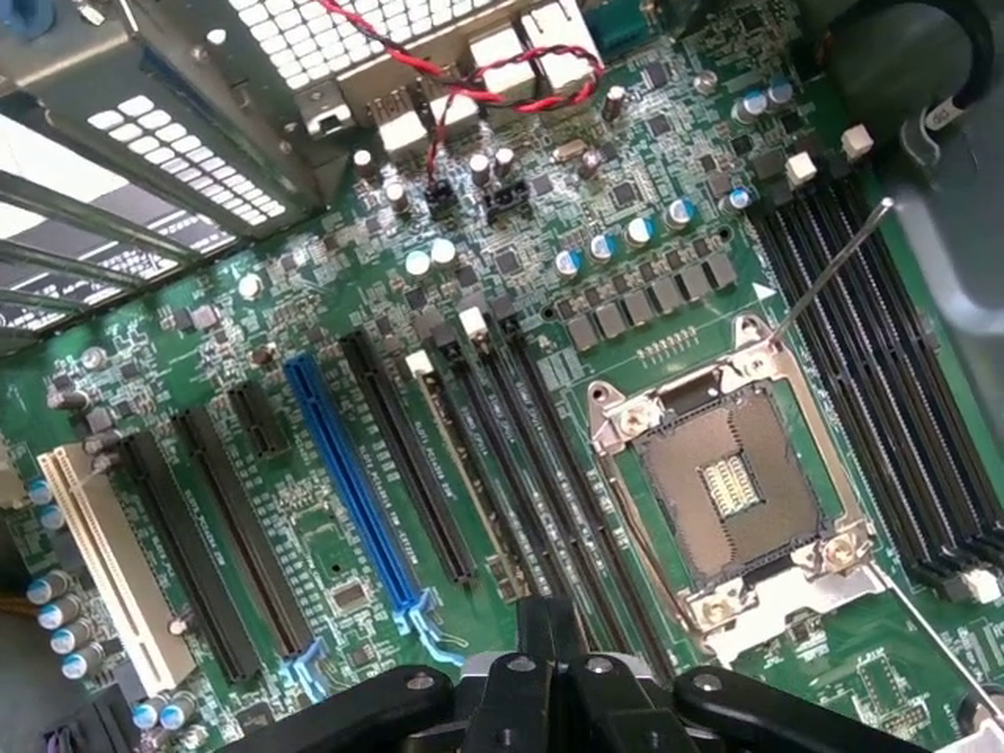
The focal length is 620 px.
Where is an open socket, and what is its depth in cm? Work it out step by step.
Pixel: (728, 488)
Endpoints: (683, 377), (794, 614)
Span in pixels = sqrt((794 - 683)^2 + (614 - 377)^2) = 262 px
Actual span: about 8.7 cm
Depth = focal length * actual span / span in pixels = 620 * 8.7 / 262 = 20.6 cm
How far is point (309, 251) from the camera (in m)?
0.212
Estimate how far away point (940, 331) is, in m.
0.215
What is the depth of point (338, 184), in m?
0.212
